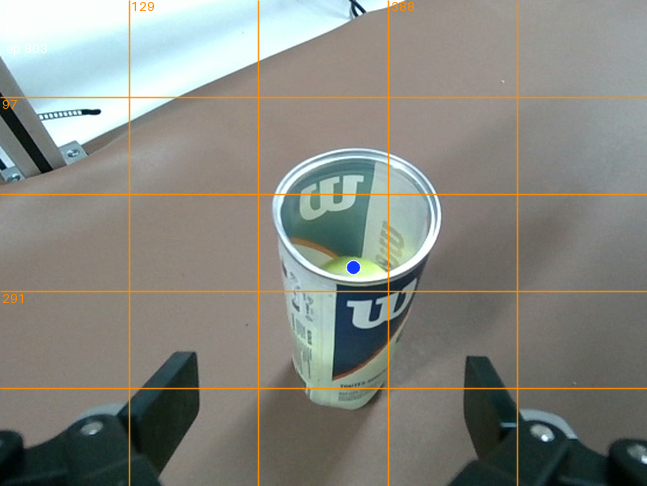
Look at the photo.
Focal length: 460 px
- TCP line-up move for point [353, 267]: right by 1 cm; up by 2 cm
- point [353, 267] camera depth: 26 cm
